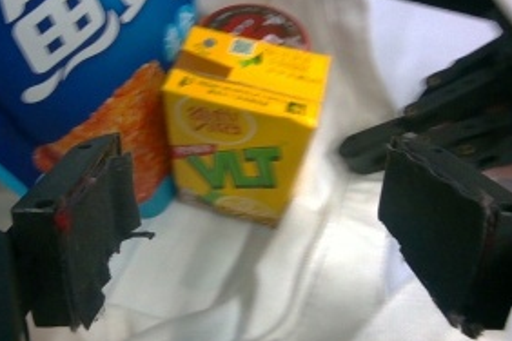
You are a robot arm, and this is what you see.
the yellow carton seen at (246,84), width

Approx. 6.1 cm.

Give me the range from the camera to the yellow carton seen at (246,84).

Approx. 16.0 cm.

